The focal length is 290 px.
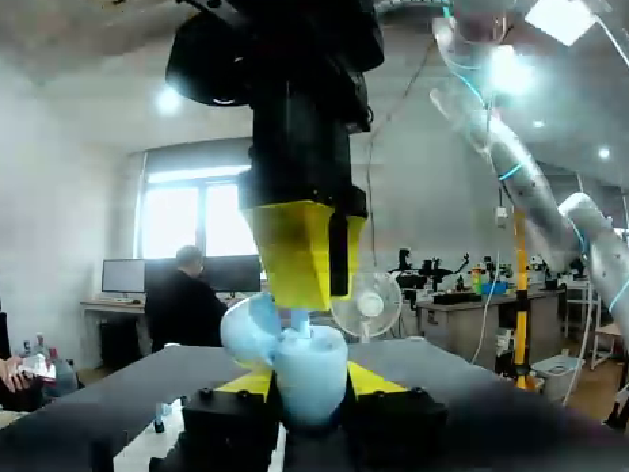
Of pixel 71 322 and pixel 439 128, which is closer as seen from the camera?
pixel 71 322

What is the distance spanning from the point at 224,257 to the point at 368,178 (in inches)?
65.68

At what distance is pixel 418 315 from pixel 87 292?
2.991 m

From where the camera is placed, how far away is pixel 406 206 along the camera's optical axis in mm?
2913

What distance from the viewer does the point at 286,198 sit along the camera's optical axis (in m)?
0.079

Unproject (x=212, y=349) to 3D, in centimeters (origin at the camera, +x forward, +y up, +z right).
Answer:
(66.3, -29.0, -26.6)

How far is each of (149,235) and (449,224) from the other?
3.359 m

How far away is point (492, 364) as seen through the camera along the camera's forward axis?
1360 mm

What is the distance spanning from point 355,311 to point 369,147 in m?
2.271

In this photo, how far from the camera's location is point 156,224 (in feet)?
9.600

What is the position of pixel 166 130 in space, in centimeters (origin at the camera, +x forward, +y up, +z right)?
(256.1, 112.9, -153.8)

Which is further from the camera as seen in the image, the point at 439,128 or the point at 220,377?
the point at 439,128

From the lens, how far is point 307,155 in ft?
0.277

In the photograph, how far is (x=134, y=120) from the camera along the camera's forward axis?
7.308ft

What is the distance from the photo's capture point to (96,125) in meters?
2.098

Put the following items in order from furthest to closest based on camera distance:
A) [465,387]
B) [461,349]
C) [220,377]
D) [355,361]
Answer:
[461,349] → [355,361] → [220,377] → [465,387]

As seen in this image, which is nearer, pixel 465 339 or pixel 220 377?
pixel 220 377

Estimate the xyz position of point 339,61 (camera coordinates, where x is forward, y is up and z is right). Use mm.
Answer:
(96, 68, 10)

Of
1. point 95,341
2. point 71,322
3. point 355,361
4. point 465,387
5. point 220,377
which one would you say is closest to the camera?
point 465,387

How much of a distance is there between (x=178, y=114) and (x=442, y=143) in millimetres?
2884

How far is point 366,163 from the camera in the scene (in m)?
2.990

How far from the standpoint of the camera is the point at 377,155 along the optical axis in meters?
3.001

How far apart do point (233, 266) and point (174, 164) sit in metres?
1.520
